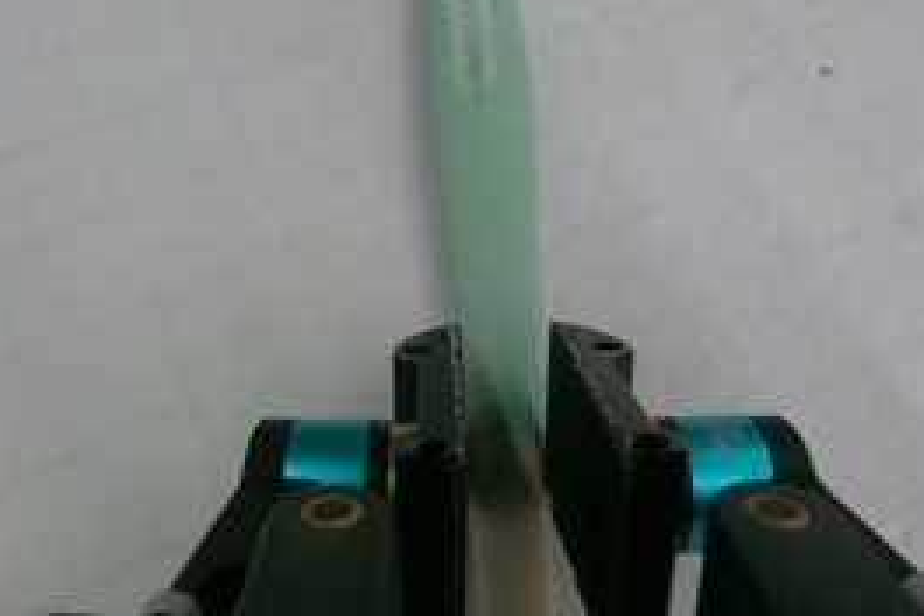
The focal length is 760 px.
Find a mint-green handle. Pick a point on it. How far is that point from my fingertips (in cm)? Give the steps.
Where the fingertips would meet: at (486, 406), depth: about 11.2 cm
Mint-green handle: at (481, 127), depth: about 13.2 cm
Forward = object depth - fingertip depth = 13.2 - 11.2 = 2.0 cm
Right of the fingertips: about 0.1 cm
Down from the fingertips: about -4.7 cm
Total distance = sqrt(forward^2 + right^2 + down^2) = sqrt(2.0^2 + 0.1^2 + (-4.7)^2) = 5.1 cm
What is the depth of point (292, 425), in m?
0.077
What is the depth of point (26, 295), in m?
0.125
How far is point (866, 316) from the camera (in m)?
0.119
